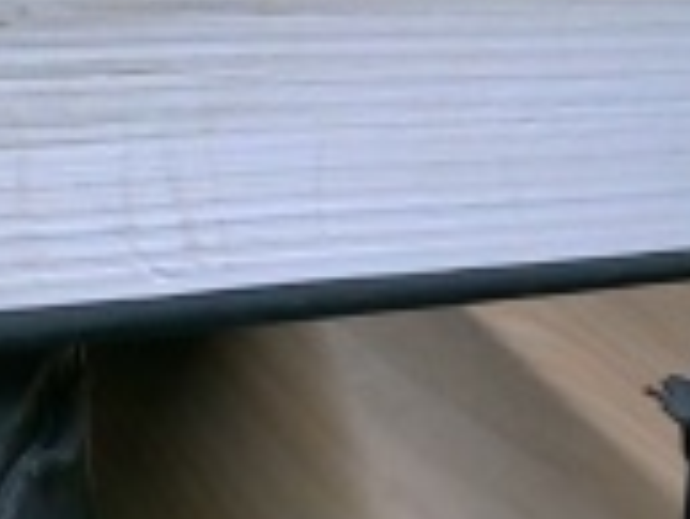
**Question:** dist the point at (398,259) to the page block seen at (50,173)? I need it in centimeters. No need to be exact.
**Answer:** 3 centimetres

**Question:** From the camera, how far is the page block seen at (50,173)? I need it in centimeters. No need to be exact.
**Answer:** 10 centimetres

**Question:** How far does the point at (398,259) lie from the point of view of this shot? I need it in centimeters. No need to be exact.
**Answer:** 11 centimetres

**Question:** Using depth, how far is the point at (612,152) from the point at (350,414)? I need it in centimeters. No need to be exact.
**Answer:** 14 centimetres

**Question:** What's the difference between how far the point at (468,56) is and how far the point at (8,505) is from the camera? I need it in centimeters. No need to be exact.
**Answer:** 4 centimetres

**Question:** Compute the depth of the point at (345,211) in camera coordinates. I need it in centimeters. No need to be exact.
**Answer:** 11 centimetres

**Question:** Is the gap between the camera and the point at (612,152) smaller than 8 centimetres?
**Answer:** No

